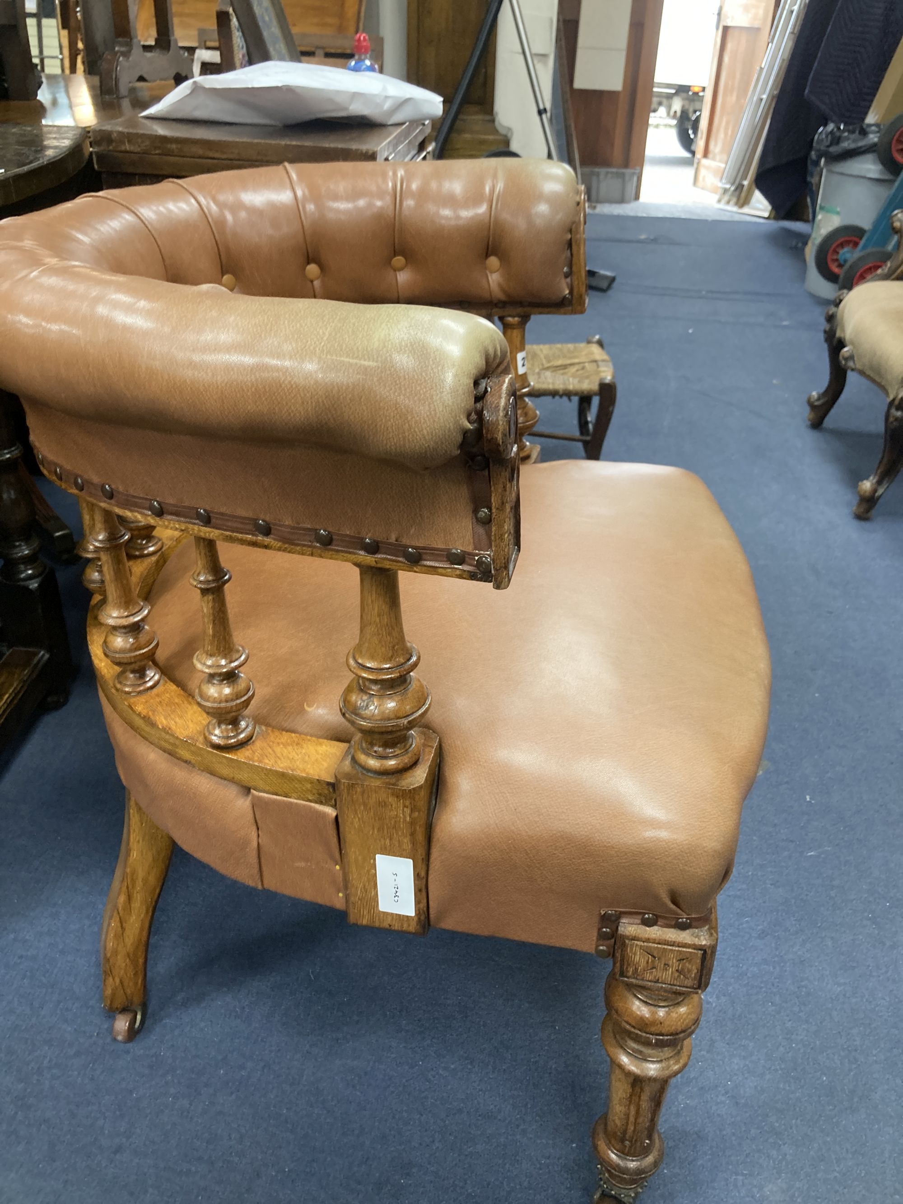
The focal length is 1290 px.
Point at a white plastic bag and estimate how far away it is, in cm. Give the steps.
Position in the image: (298, 96)
Endpoints: (148, 109), (439, 96)
Span in the image = sqrt((439 - 148)**2 + (109 - 96)**2) = 291 px
Real span ~ 42.1 cm
Distance from the camera = focal length * real span / span in the image = 1290 * 42.1 / 291 = 186.6 cm
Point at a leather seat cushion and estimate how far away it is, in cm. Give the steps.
Position in the image: (520, 702)
Endpoints: (111, 726), (766, 697)
Span in the image = sqrt((766 - 111)**2 + (726 - 697)**2) = 656 px
Real span ~ 56.0 cm
Distance from the camera = focal length * real span / span in the image = 1290 * 56.0 / 656 = 110.1 cm
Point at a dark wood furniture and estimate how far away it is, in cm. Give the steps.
Position in the image: (239, 147)
Endpoints: (94, 152), (426, 137)
Span in the image = sqrt((426 - 94)**2 + (152 - 137)**2) = 332 px
Real span ~ 45.5 cm
Distance from the camera = focal length * real span / span in the image = 1290 * 45.5 / 332 = 176.8 cm
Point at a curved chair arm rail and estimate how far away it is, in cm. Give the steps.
Position in the image: (365, 543)
Endpoints: (54, 482), (517, 500)
Span in the image = sqrt((517 - 54)**2 + (500 - 482)**2) = 463 px
Real span ~ 32.5 cm
Distance from the camera = focal length * real span / span in the image = 1290 * 32.5 / 463 = 90.6 cm
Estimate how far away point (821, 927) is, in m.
1.526
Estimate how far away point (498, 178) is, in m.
1.354
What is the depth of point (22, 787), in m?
1.712
